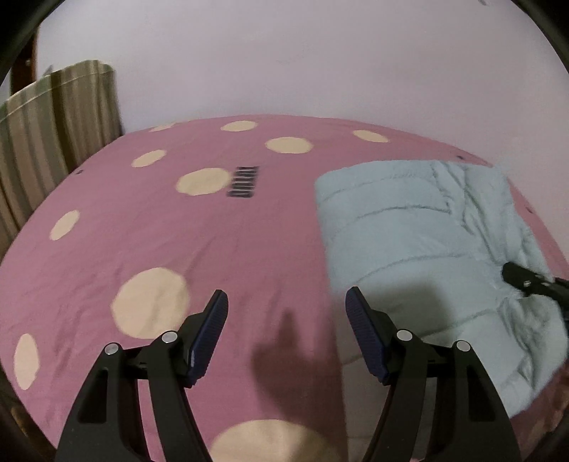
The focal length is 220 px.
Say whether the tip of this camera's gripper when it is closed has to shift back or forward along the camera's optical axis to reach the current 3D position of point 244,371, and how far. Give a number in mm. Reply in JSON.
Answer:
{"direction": "forward", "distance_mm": 33}

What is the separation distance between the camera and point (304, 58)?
536mm

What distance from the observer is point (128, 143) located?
0.604 m

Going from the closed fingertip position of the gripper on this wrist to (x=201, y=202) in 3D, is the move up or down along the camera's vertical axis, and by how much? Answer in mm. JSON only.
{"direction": "up", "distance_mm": 97}

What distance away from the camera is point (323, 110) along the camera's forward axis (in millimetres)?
668

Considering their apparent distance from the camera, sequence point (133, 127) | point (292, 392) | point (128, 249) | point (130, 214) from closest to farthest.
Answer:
point (292, 392) → point (128, 249) → point (130, 214) → point (133, 127)

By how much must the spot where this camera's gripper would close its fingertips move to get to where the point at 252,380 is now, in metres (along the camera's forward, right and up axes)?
(0.028, -0.030, -0.085)

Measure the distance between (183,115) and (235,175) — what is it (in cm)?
59.3

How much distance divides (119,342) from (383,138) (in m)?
0.747

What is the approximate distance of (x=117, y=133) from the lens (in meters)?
0.713

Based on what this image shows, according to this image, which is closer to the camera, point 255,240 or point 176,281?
point 176,281

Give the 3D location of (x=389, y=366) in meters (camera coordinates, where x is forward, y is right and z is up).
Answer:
(0.062, 0.036, -0.044)

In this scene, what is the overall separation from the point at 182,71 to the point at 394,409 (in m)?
0.962

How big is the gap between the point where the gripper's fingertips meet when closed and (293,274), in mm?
112

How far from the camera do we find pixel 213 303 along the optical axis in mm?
98

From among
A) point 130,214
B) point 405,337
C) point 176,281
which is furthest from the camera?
point 130,214

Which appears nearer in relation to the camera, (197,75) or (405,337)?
(405,337)

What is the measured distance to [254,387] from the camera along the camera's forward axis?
0.505ft

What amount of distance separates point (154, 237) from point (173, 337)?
253 mm

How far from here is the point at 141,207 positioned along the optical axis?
0.326 meters

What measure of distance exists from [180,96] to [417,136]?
35.90 inches

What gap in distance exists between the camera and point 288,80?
60.2cm

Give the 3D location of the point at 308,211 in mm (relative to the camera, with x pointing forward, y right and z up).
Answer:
(321, 31, 42)

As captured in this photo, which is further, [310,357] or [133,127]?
[133,127]

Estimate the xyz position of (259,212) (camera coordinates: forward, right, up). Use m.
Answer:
(0.316, -0.041, 0.040)

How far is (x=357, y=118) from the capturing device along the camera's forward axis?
2.193 feet

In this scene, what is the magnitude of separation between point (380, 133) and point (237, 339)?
0.696 metres
